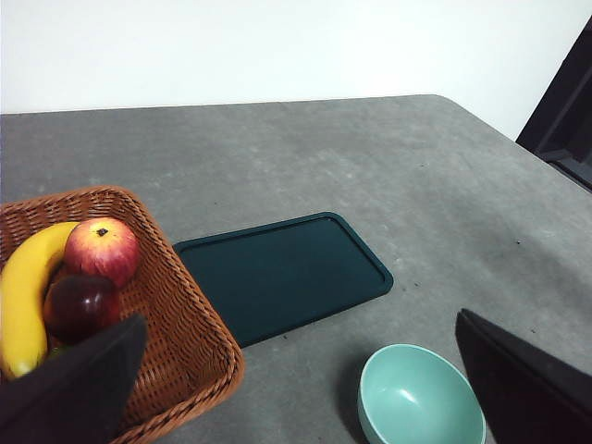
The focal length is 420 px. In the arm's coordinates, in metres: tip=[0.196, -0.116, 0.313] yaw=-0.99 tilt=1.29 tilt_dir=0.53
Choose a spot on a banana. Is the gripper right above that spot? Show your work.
Banana: at (23, 288)
Where the gripper would land: below the image
Gap right in the image ≈ -0.215 m
Gap up in the image ≈ 0.189 m
Image right, in the arm's axes = (cos(yaw), sin(yaw)) = (cos(-0.99), sin(-0.99)) = (0.549, -0.836)
Image up, in the arm's axes = (-sin(yaw), cos(yaw)) = (0.836, 0.549)
Move = gap right × image right + gap up × image up = -0.215 × (0.549, -0.836) + 0.189 × (0.836, 0.549) = (0.040, 0.284) m
Goal = tip + move = (0.196, -0.116) + (0.040, 0.284) = (0.236, 0.168) m
Distance to move = √(0.040² + 0.284²) = 0.287 m
Lined up (within 0.02 m)? 0.287 ≥ 0.02, so no
